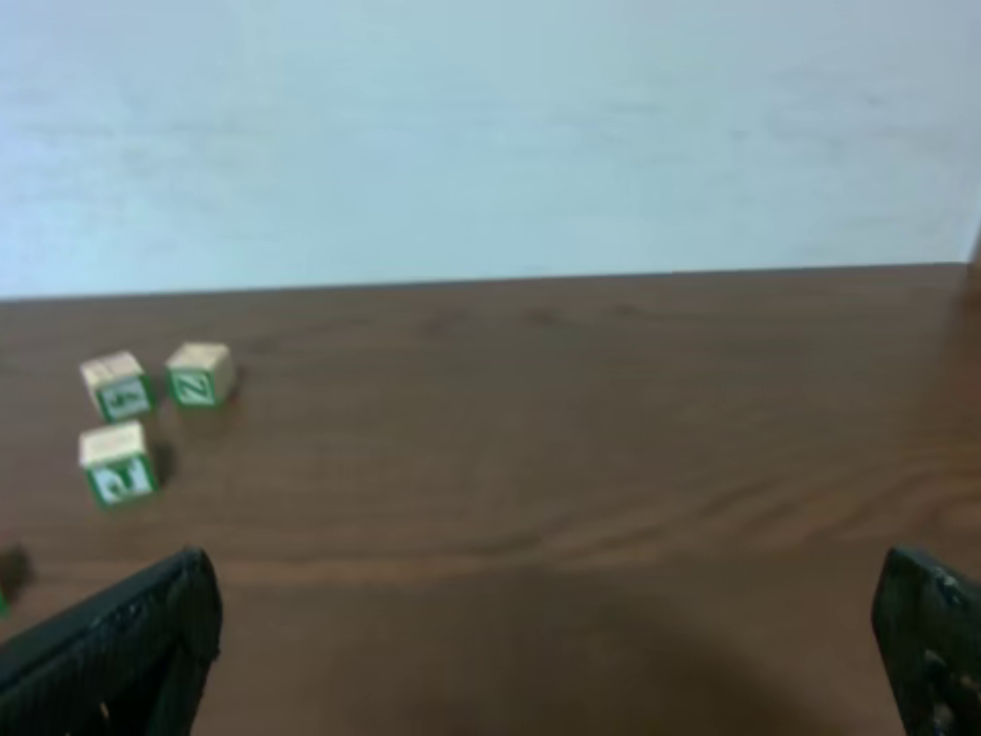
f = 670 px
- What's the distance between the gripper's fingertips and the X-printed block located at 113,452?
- 34.2 cm
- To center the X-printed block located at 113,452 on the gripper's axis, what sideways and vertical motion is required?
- 22.7 cm to the left; 11.7 cm down
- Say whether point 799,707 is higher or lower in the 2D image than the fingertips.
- lower
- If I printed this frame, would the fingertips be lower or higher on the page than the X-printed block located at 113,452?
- lower
